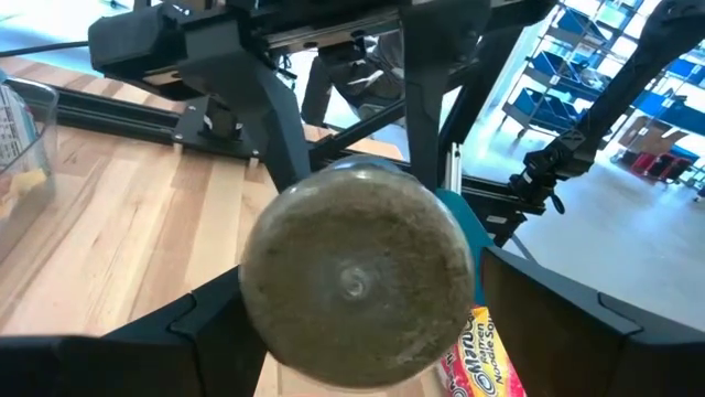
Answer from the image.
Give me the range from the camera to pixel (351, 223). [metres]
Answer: Close to 0.064 metres.
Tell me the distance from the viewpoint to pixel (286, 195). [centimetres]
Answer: Pixel (286, 195) sits about 6.7 centimetres away.
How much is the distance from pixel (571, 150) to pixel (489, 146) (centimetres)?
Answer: Approximately 313.9 centimetres.
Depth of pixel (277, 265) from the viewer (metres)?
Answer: I'd say 0.066 metres.
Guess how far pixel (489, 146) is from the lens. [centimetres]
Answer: About 360.1 centimetres.
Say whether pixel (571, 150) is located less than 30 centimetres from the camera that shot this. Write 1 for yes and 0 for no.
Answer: 0
